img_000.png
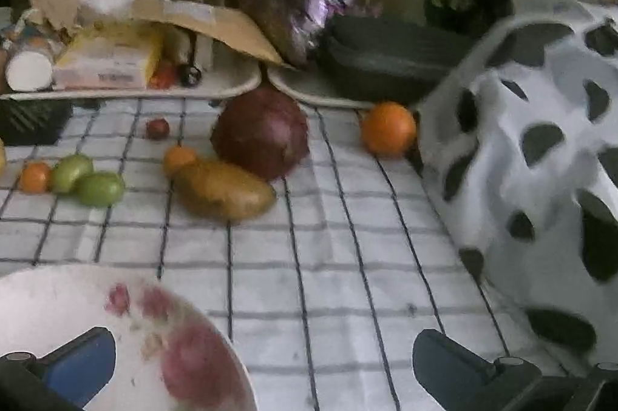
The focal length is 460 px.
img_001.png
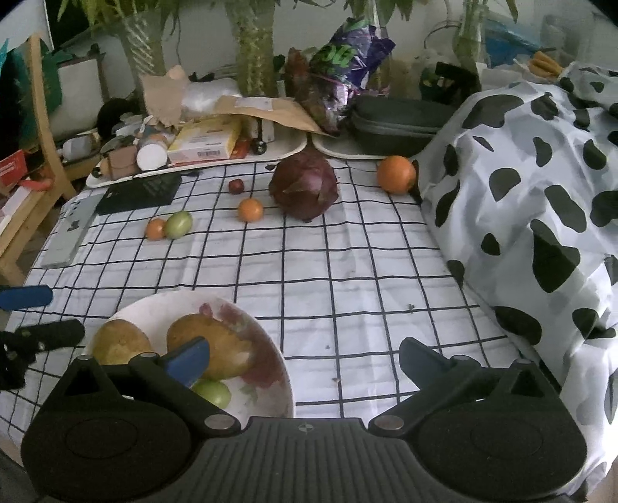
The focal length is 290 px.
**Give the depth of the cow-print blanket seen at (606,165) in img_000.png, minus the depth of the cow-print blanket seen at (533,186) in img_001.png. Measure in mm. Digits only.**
50

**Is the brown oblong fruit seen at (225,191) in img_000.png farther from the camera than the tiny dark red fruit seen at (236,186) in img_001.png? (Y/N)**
N.

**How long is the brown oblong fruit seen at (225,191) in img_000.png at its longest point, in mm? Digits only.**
76

